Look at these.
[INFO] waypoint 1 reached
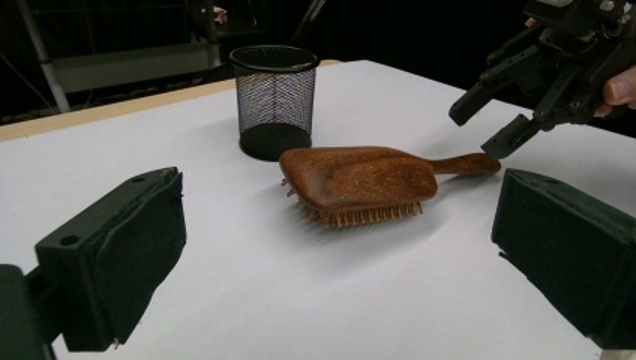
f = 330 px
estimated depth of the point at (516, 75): 29 centimeters
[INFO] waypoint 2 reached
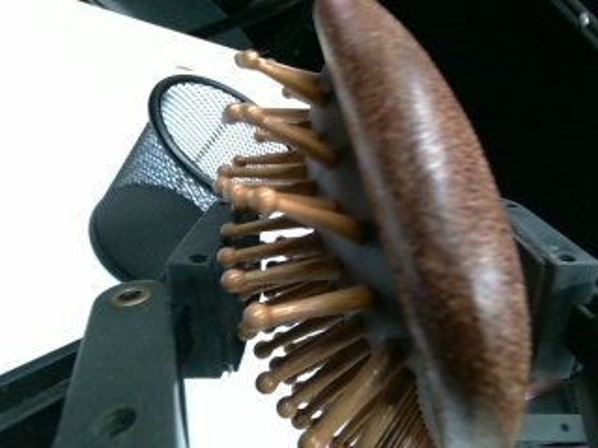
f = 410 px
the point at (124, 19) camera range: 43 centimeters
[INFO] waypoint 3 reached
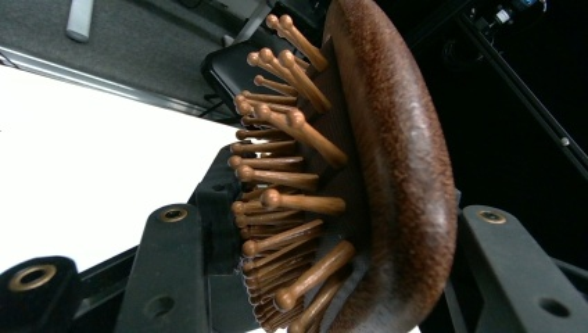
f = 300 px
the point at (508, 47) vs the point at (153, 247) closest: the point at (153, 247)
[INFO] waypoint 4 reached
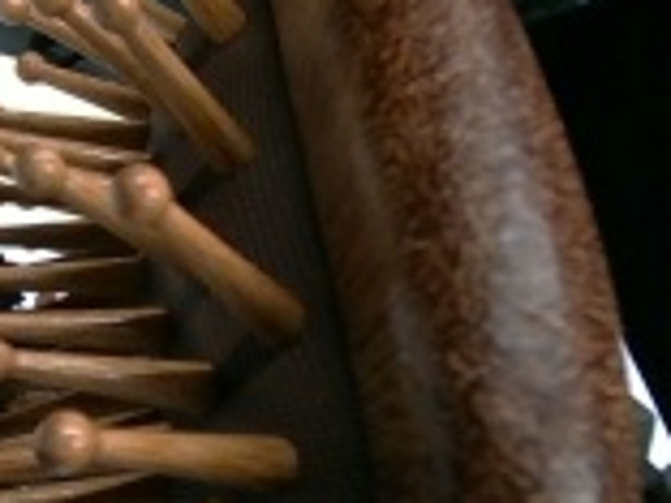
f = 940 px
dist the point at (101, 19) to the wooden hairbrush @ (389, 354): 4 centimeters
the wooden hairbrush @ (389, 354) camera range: 6 centimeters
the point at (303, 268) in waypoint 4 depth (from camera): 7 centimeters
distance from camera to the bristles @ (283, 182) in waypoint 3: 8 centimeters
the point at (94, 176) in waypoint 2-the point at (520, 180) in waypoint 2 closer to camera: the point at (94, 176) in waypoint 2
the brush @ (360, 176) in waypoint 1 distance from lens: 25 centimeters
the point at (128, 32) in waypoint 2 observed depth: 42 centimeters
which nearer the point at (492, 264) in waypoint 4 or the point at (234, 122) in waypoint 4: the point at (492, 264) in waypoint 4
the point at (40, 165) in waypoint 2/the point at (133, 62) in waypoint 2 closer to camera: the point at (40, 165) in waypoint 2
